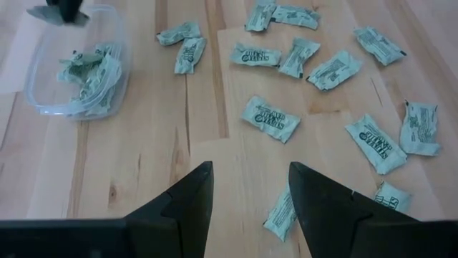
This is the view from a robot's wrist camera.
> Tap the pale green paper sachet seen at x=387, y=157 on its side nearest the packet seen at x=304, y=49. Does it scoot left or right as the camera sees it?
Right
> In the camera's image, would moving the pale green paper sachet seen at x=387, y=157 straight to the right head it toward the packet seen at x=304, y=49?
No
